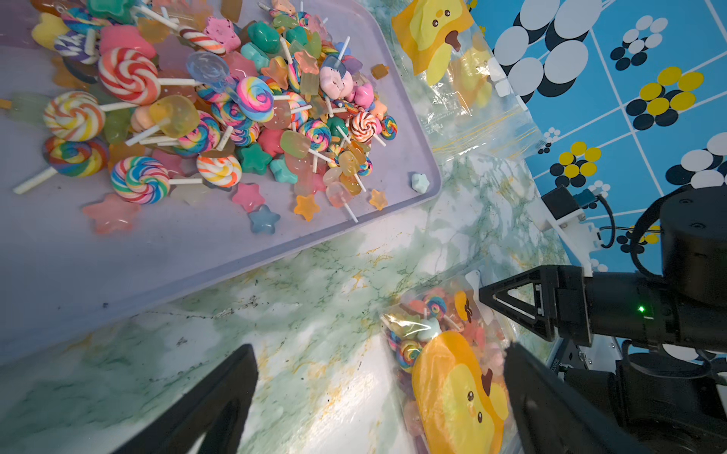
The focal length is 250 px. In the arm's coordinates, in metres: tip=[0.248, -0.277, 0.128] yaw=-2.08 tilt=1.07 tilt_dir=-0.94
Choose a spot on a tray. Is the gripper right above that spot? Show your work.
Tray: at (157, 255)
Where the gripper would land: (276, 352)
Gap right in the picture ≈ -0.081 m
Gap up in the picture ≈ 0.050 m
Picture right, in the arm's axes = (cos(yaw), sin(yaw)) = (cos(-2.08), sin(-2.08)) = (-0.487, -0.873)
Picture up, in the arm's axes = (-sin(yaw), cos(yaw)) = (0.873, -0.487)
Move = gap right * picture right + gap up * picture up = -0.081 * (-0.487, -0.873) + 0.050 * (0.873, -0.487) = (0.083, 0.046) m
Goal = tip + move = (0.248, -0.277) + (0.083, 0.046) = (0.331, -0.231) m
Distance to move = sqrt(0.083^2 + 0.046^2) = 0.095 m
Lined up (within 0.02 m)? 0.095 >= 0.02, so no
